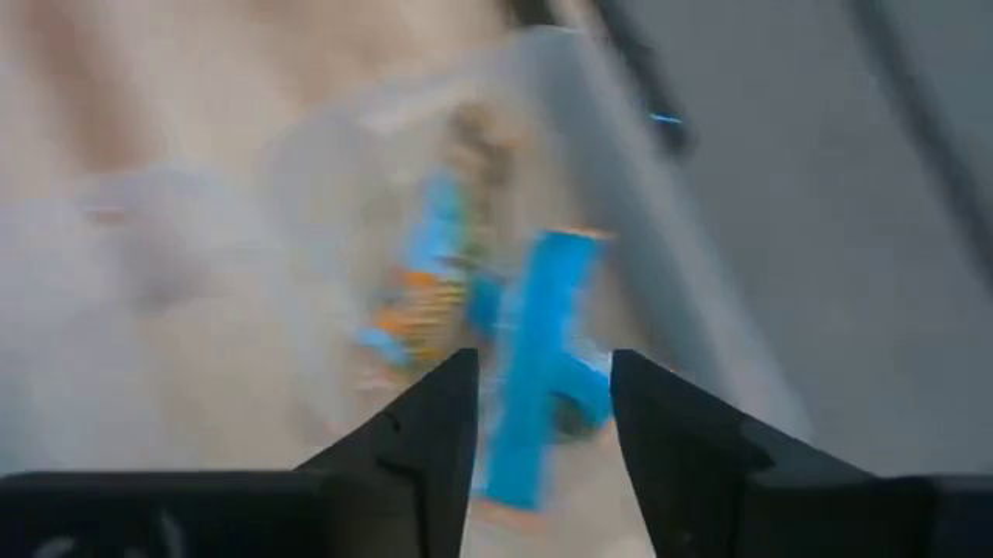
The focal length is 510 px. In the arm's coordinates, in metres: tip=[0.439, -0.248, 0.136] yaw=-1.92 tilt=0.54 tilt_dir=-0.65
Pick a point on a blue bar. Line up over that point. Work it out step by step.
Blue bar: pixel (534, 365)
Going straight down, the gripper lands at: (467, 362)
Offset right in the picture ≈ 0.022 m
Offset up in the picture ≈ -0.001 m
Picture right, in the arm's axes = (cos(yaw), sin(yaw)) = (cos(-1.92), sin(-1.92)) = (-0.342, -0.940)
Picture up, in the arm's axes = (-sin(yaw), cos(yaw)) = (0.940, -0.342)
Move = offset right · picture right + offset up · picture up = 0.022 · (-0.342, -0.940) + (-0.001) · (0.940, -0.342) = (-0.008, -0.020) m
Target = tip + move = (0.439, -0.248) + (-0.008, -0.020) = (0.431, -0.268) m
Length of the move = √((-0.008)² + (-0.020)²) = 0.022 m
Lined up before the move (within 0.02 m)? 0.022 ≥ 0.02, so no
